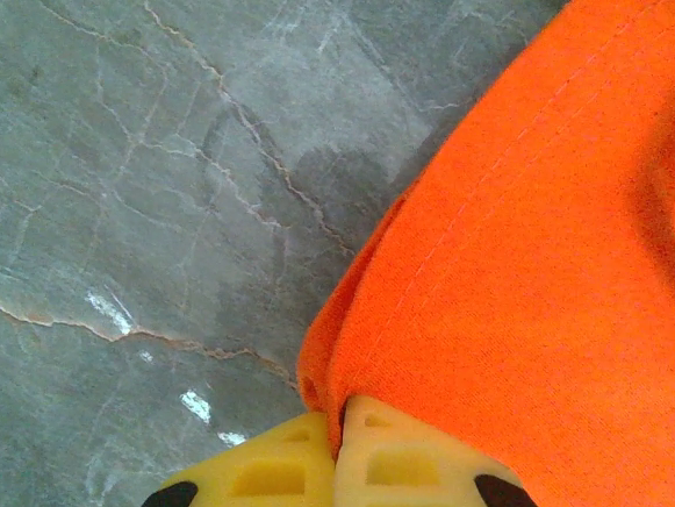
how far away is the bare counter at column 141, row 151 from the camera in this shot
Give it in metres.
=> ~0.105 m.
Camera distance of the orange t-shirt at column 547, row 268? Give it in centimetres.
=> ~10.5 cm.
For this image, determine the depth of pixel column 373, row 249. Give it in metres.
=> ~0.103 m.
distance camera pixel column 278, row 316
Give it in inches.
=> ~4.4 in.
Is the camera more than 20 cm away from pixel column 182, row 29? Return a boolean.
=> False
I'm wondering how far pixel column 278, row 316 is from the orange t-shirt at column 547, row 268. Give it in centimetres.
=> ~6.4 cm.
